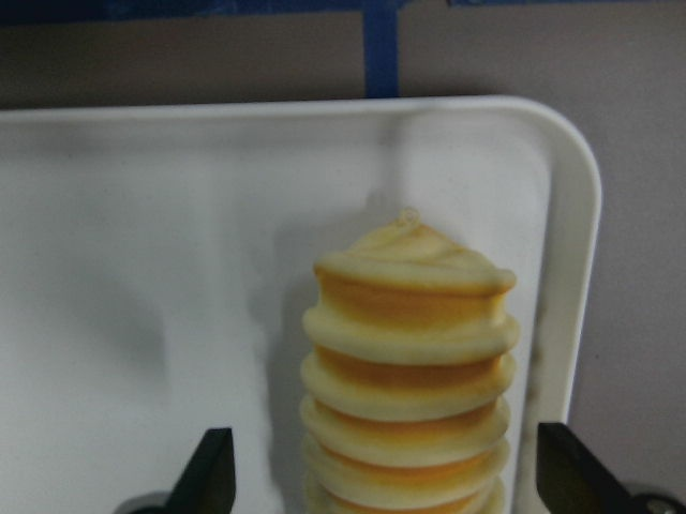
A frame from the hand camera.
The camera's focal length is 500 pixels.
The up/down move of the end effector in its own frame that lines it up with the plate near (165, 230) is 66 millimetres up.
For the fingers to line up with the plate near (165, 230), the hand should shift 68 millimetres left.
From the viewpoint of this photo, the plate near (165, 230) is 157 millimetres away.
